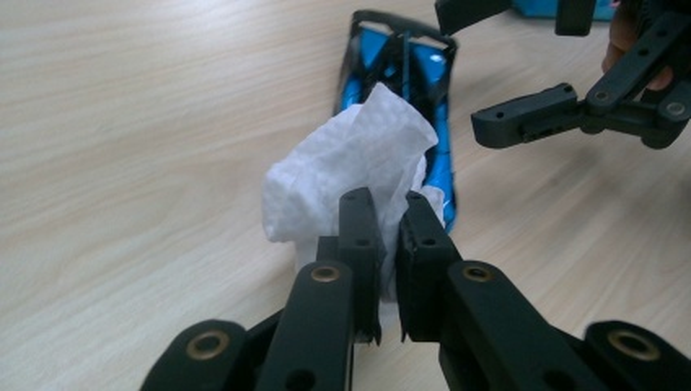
Distance of the surface at (413,359) from the lens? Use millimetres. A rough figure will do. Answer in a sentence.
The camera sees the surface at (413,359) at a depth of 163 mm.
How far back from the surface at (64,323) is the surface at (563,281) along the optical axis? Use millimetres. A rough figure will do. Answer in a sentence.
The distance from the camera to the surface at (563,281) exceeds that to the surface at (64,323) by 63 mm.
how far between the surface at (64,323) and the surface at (504,157)
Use millimetres. A rough figure will do. Answer in a sentence.
Measured point to point, the surface at (64,323) and the surface at (504,157) are 247 mm apart.
How far off is the surface at (559,41) from whoever took this picture? Use millimetres. A rough figure will do. Answer in a sentence.
The surface at (559,41) lies at roughly 311 mm from the camera.
Tell me if the surface at (504,157) is farther away than the surface at (72,207).
Yes
Looking at this photo, what's the depth of the surface at (624,149)? Use millimetres. A rough figure will do. Answer in a sentence.
In this image, the depth of the surface at (624,149) is roughly 268 mm.
